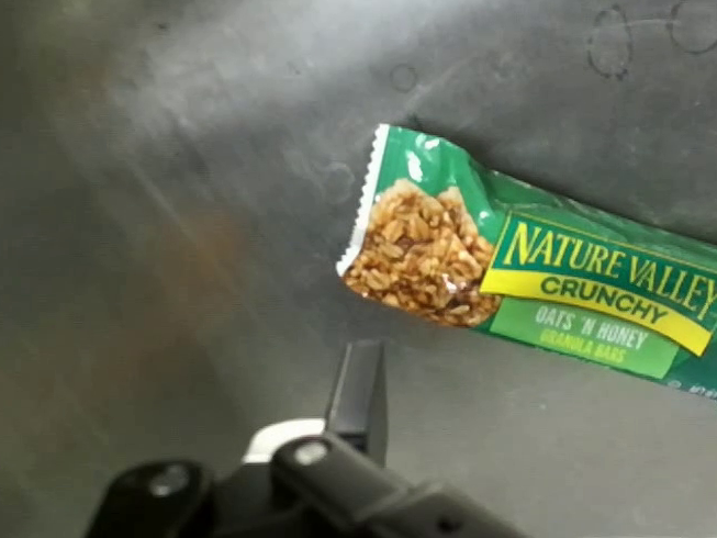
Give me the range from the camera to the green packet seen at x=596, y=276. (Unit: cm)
20.8cm
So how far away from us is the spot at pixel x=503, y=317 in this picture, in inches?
8.5in
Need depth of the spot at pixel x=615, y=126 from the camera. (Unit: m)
0.214m
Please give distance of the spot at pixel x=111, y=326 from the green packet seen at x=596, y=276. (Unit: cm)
12.3cm
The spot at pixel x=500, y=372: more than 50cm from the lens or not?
no
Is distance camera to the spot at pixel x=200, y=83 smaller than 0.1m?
no
